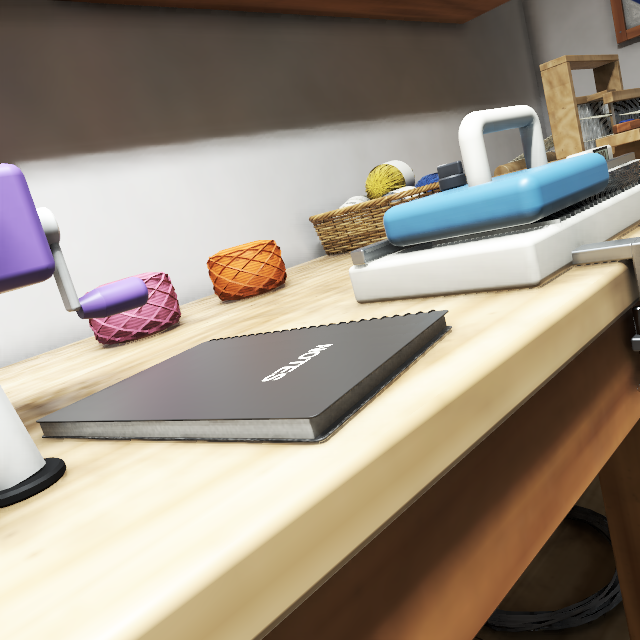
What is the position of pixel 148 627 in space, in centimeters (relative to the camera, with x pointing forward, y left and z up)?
(14.9, 4.5, -8.0)

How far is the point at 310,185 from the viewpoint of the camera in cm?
117.8

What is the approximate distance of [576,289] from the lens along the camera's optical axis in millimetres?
352

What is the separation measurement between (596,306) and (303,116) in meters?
0.939

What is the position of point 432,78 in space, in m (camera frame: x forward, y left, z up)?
(1.491, -0.294, 0.630)

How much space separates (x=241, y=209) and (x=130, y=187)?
214mm

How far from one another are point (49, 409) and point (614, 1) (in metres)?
1.901

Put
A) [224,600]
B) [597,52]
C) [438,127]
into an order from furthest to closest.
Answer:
[597,52], [438,127], [224,600]

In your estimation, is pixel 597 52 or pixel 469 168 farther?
pixel 597 52

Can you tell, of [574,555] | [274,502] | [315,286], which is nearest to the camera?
[274,502]

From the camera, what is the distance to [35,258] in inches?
13.78

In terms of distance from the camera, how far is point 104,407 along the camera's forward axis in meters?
0.328

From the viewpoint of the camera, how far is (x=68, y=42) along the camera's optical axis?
0.856 metres

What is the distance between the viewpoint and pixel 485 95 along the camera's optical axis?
1.668 meters

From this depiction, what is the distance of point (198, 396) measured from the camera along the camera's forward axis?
0.296 metres

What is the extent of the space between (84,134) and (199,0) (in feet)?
1.069

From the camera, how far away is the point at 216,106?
1.030m

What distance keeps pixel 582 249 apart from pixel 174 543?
0.351 m

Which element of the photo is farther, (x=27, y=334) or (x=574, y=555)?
(x=574, y=555)

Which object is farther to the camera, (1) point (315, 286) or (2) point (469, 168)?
(1) point (315, 286)

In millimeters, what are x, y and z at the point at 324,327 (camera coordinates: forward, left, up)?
(385, -3, -5)

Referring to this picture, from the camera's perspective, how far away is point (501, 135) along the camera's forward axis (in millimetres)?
1720

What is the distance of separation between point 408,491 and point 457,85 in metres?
1.562
